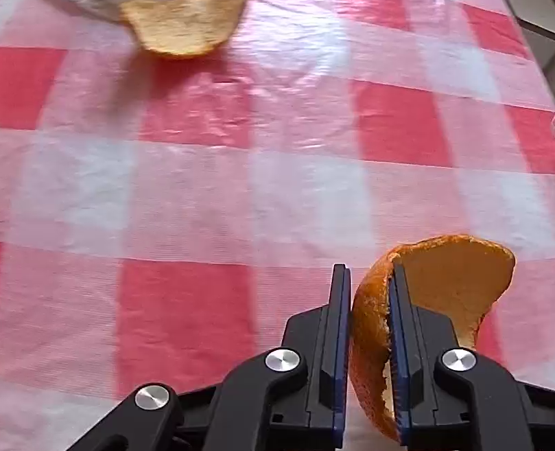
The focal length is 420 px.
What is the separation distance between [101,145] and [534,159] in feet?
0.801

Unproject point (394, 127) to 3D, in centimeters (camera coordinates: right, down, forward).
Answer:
(6.2, -5.3, 21.7)

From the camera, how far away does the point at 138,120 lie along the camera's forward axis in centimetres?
18.9

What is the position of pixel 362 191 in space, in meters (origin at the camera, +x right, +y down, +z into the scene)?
(0.040, -0.016, 0.195)

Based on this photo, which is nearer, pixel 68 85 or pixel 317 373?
pixel 317 373

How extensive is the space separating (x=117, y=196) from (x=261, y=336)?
0.268ft

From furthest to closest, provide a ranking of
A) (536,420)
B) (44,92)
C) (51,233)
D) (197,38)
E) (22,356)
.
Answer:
(197,38) → (44,92) → (51,233) → (22,356) → (536,420)

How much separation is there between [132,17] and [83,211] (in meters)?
0.098

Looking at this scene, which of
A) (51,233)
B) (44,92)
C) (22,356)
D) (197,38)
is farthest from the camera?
(197,38)

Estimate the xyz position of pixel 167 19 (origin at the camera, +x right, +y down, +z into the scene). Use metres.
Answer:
(-0.066, -0.111, 0.212)

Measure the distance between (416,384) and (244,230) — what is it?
0.378 feet

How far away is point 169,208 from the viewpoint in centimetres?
17.4

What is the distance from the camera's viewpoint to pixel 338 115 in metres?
0.212

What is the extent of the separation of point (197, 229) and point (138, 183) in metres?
0.034

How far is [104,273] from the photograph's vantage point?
157 mm

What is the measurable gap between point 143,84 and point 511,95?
23.6 cm

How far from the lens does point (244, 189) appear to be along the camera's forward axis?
0.185 m

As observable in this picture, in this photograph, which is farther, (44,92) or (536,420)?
(44,92)

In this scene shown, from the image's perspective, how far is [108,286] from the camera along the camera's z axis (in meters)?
0.156

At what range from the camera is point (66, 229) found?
6.34 inches

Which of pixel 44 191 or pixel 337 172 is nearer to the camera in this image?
pixel 44 191

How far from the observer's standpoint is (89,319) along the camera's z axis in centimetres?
14.8

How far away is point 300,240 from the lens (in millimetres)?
179
